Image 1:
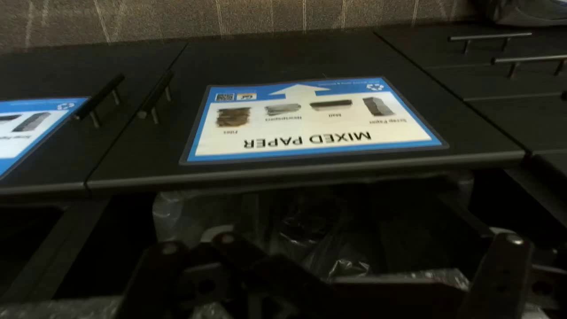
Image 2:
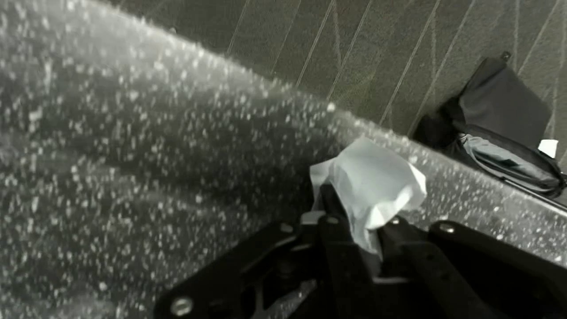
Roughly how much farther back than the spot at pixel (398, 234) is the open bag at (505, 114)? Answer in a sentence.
The extra depth of the open bag at (505, 114) over the spot at pixel (398, 234) is 933 millimeters.
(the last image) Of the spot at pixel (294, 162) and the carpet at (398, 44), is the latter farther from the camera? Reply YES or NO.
YES.
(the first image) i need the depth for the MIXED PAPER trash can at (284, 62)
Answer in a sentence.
The distance between the lens and the MIXED PAPER trash can at (284, 62) is 627 millimeters.
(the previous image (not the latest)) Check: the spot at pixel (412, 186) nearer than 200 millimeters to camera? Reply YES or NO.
NO.
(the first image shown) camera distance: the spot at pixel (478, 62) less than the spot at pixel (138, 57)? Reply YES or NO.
YES.
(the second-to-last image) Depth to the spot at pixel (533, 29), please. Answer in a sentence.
The spot at pixel (533, 29) sits 738 millimeters from the camera.
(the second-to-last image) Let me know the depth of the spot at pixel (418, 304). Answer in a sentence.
In camera coordinates, the spot at pixel (418, 304) has a depth of 86 millimeters.
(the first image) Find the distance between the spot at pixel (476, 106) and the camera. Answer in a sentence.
The spot at pixel (476, 106) lies at roughly 436 millimeters from the camera.
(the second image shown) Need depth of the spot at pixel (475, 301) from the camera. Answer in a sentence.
The photo places the spot at pixel (475, 301) at a depth of 76 millimeters.
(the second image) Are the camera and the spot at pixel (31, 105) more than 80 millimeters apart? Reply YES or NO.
YES.
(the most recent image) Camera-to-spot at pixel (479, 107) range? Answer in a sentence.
The spot at pixel (479, 107) appears at a camera distance of 1016 millimeters.
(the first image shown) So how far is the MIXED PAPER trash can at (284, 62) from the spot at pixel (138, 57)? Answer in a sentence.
The actual distance between the MIXED PAPER trash can at (284, 62) and the spot at pixel (138, 57) is close to 320 millimeters.
